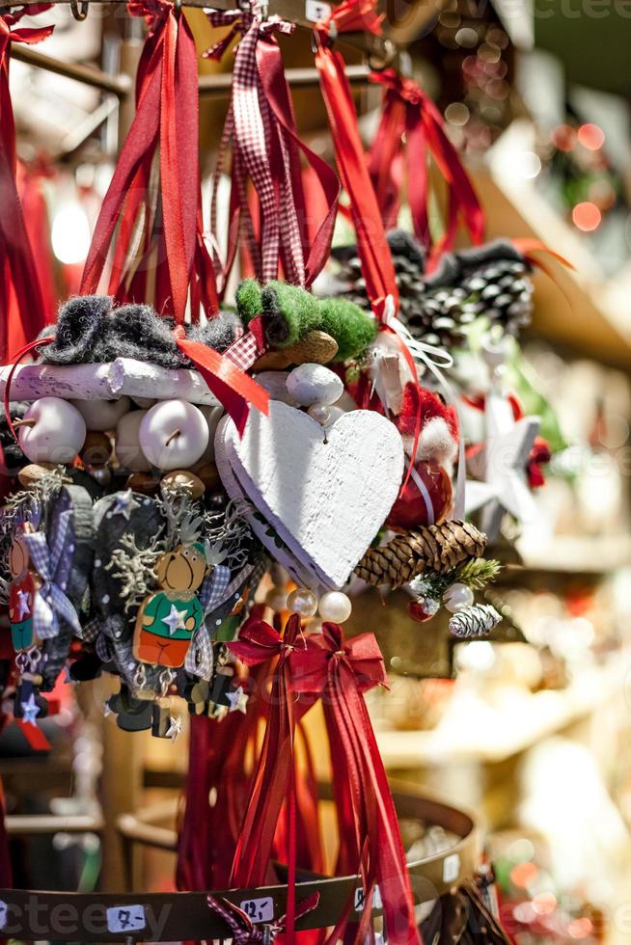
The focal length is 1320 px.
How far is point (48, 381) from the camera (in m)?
0.665
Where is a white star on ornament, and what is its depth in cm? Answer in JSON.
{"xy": [503, 467], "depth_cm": 81.6}
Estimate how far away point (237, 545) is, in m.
0.670
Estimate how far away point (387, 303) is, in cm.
74.1
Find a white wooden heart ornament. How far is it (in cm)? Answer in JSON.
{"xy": [317, 482], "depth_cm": 67.0}
